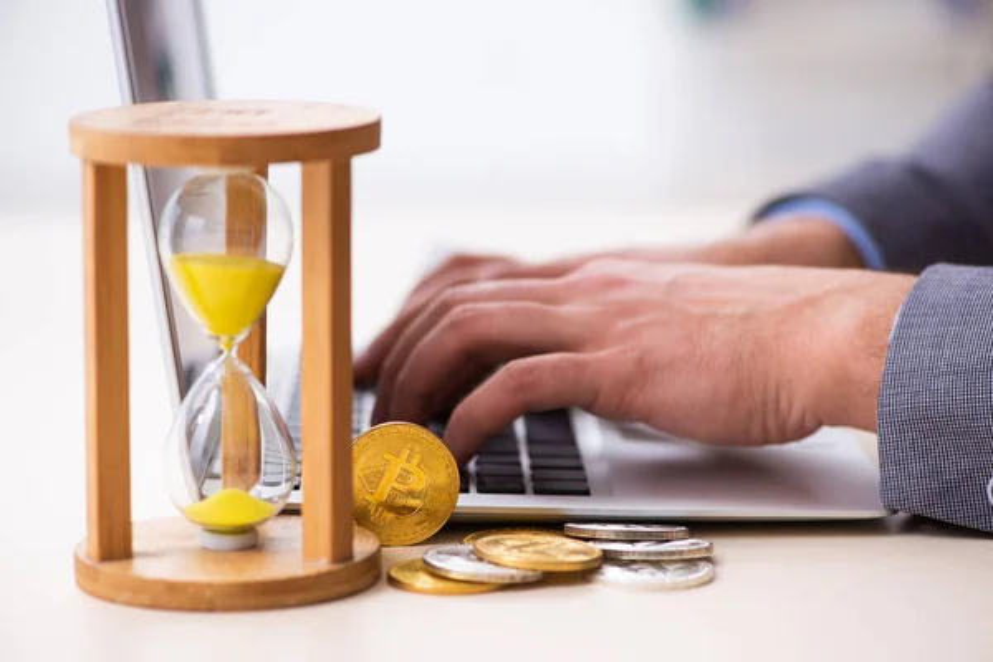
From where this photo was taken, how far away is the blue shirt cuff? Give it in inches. 46.8
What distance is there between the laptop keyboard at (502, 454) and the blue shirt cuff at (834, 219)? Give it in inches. 14.6
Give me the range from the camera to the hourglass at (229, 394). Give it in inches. 29.2
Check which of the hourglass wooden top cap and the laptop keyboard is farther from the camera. laptop keyboard
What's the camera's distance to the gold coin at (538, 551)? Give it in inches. 29.3
